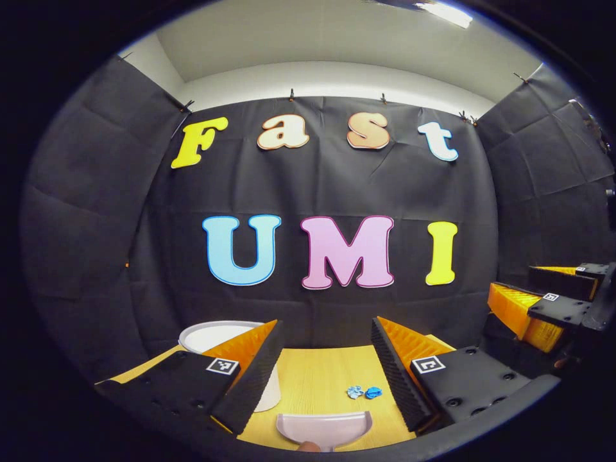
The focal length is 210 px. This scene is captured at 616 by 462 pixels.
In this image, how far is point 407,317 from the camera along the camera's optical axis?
2.171ft

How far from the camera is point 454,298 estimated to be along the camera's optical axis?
0.646 metres

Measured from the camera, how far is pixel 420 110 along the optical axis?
753mm

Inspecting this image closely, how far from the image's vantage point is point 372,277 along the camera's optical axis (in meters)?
0.693

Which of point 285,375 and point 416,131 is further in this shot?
point 416,131

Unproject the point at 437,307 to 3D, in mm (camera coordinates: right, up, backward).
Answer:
(517, -352, -652)

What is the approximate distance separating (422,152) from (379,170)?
242 mm

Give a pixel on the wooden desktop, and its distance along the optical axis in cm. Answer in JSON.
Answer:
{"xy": [316, 378], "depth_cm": 46.4}

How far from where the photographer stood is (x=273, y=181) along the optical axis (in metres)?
0.762

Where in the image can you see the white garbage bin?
(216,337)

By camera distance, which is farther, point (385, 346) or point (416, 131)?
point (416, 131)

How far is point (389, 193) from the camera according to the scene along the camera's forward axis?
0.720 m

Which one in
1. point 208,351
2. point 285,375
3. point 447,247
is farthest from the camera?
point 447,247

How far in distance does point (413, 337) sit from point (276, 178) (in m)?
0.756

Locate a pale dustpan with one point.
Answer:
(324, 427)

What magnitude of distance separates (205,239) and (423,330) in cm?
98.4

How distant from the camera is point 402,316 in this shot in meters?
0.665

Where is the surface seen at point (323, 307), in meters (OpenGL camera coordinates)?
(0.051, -0.316, -0.697)

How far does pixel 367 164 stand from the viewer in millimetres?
742

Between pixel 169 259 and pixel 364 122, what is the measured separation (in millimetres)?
1114
